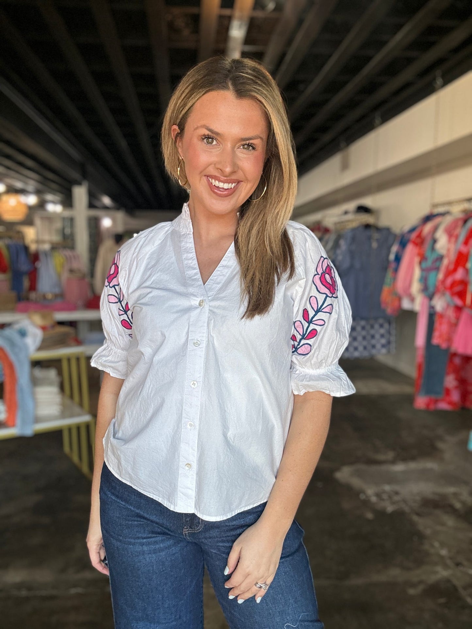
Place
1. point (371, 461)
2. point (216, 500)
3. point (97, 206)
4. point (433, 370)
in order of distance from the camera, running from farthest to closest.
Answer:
point (97, 206)
point (433, 370)
point (371, 461)
point (216, 500)

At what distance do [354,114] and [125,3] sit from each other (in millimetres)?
3771

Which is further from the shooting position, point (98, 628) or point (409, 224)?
point (409, 224)

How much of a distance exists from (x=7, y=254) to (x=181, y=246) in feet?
21.3

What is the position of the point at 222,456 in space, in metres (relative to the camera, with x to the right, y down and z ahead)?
(-0.02, 0.26, 0.93)

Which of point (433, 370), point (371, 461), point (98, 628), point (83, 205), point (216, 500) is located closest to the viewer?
point (216, 500)

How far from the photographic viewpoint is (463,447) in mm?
3893

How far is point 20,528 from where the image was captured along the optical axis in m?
2.74

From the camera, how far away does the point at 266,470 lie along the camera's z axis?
948 mm

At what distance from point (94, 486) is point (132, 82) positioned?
19.1 feet

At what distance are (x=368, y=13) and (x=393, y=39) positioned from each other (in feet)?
2.21

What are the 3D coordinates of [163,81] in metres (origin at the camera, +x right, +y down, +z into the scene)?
(-0.81, -2.62, 5.74)

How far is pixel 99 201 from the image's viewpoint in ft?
62.0

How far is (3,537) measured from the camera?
2.68 meters

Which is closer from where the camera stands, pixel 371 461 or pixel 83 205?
pixel 371 461

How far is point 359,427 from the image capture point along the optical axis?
4320 millimetres

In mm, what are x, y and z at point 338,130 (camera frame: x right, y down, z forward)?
(1523, -2735, 7605)

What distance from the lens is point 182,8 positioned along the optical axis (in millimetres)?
4066

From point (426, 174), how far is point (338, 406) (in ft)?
8.81

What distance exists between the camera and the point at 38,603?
7.16 ft

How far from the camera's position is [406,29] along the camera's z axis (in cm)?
430

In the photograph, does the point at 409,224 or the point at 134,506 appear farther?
the point at 409,224

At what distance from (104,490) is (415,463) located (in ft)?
9.92
